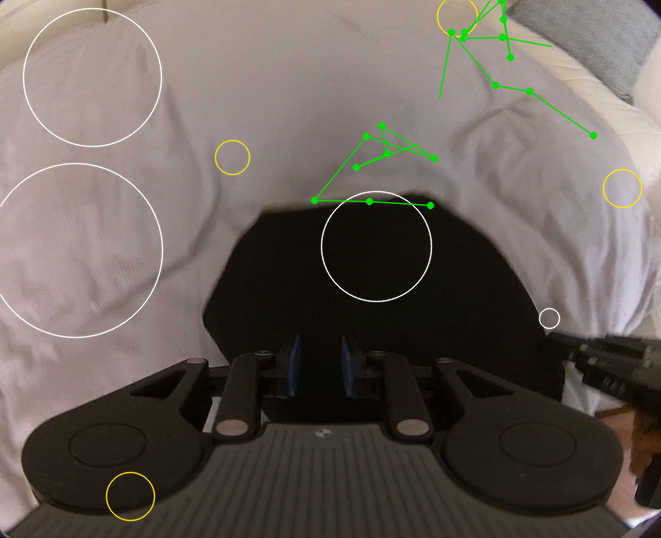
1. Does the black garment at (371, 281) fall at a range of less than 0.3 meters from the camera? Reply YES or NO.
YES.
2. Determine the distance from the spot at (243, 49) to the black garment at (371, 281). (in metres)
About 0.348 meters, straight-line.
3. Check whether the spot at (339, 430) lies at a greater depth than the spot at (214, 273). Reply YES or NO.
NO.
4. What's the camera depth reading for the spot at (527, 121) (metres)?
0.389 meters.
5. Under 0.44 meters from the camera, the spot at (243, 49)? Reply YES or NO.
YES.
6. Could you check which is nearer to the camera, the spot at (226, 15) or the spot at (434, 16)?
It's the spot at (226, 15).
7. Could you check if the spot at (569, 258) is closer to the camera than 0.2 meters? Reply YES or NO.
NO.
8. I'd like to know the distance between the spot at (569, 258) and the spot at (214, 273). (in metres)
~0.404 meters
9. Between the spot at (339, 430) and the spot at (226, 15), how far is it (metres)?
Roughly 0.547 meters.
